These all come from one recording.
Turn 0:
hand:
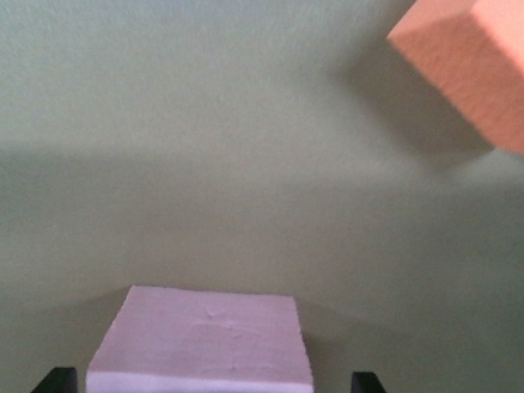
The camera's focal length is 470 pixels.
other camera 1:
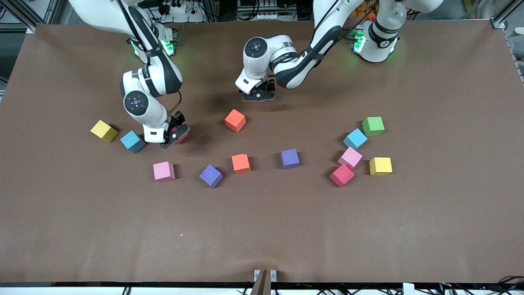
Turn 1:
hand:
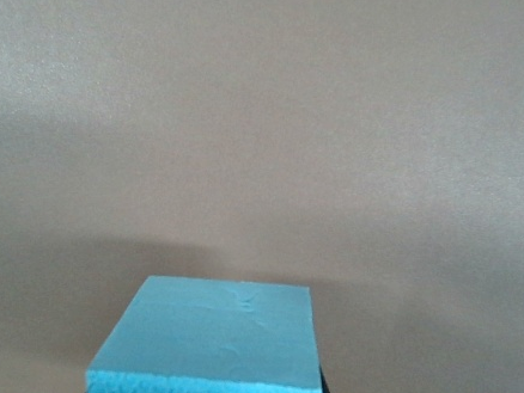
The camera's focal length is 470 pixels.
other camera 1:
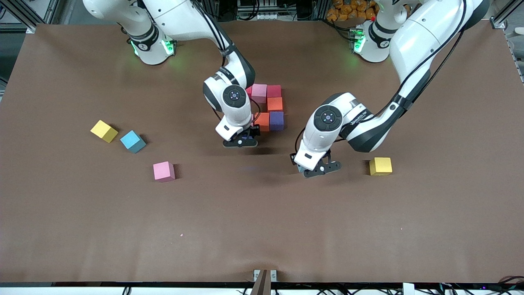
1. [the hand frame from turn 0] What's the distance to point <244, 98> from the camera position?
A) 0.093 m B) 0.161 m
B)
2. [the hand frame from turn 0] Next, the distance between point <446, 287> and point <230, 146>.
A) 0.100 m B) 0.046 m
A)
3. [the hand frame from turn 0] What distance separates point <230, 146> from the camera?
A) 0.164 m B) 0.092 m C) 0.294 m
A)
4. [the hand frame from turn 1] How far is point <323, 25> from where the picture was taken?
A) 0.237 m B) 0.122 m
A)
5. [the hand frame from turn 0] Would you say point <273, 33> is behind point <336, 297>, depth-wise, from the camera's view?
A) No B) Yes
A)
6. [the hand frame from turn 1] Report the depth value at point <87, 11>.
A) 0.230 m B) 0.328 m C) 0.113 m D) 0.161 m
A)
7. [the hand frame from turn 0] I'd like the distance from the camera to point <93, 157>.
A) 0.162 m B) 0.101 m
A)
